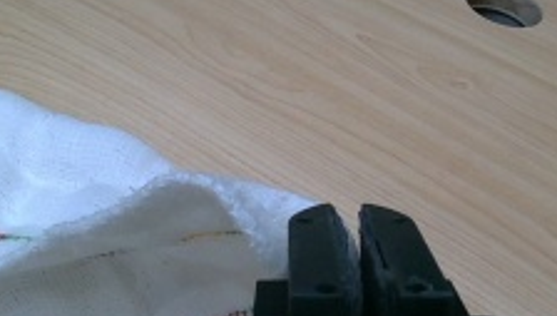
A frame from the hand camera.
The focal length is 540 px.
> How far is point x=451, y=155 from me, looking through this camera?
9.8 inches
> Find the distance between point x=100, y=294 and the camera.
6.1 inches
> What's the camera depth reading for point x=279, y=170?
9.1 inches
